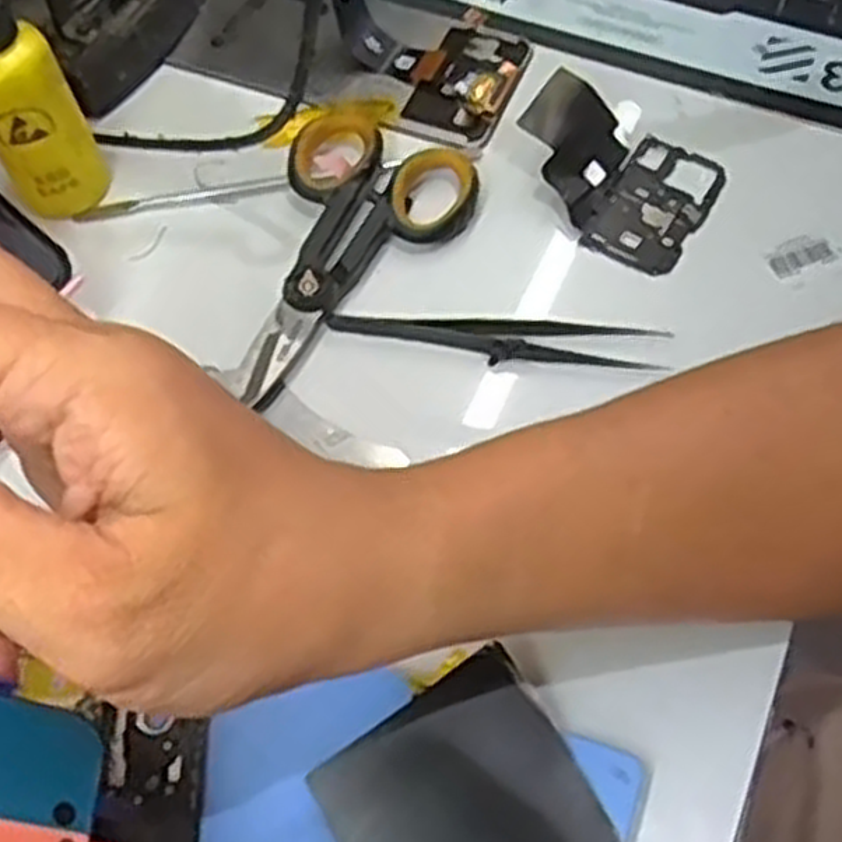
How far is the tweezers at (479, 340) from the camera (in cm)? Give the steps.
Edge pixels: (325, 325), (669, 336)
Physical span across the line of sight ≈ 13.2 cm
Span in the image = √((669 - 325)² + (336 - 325)²) = 344 px
Focal length ≈ 1070 px
Depth = focal length · physical span / span in the image = 1070 · 13.2 / 344 = 41.1 cm
